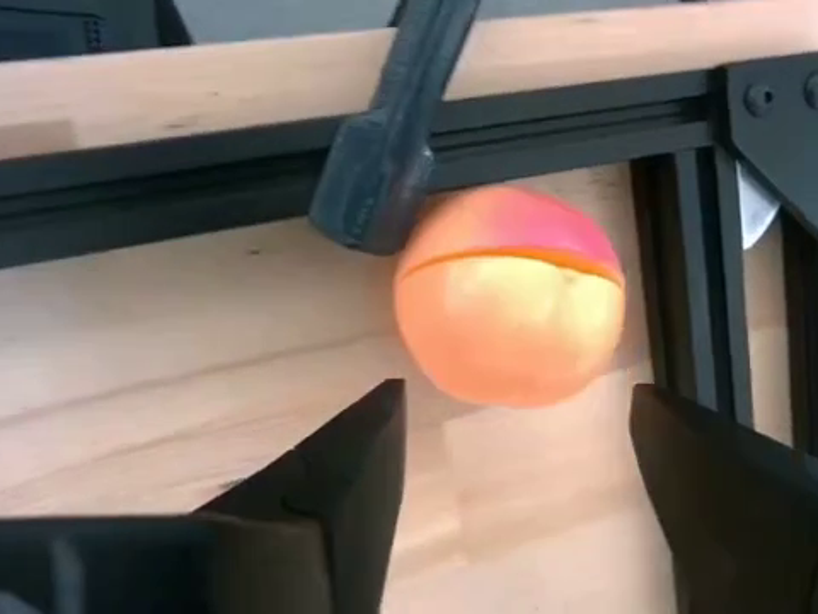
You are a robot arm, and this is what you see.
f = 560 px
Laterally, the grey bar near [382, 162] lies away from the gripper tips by 0.03 metres left.
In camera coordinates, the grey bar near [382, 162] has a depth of 0.11 metres.
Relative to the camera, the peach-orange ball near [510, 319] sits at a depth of 0.11 metres.
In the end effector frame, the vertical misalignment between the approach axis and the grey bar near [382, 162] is 0.04 metres up.
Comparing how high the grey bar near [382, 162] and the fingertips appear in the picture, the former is higher.
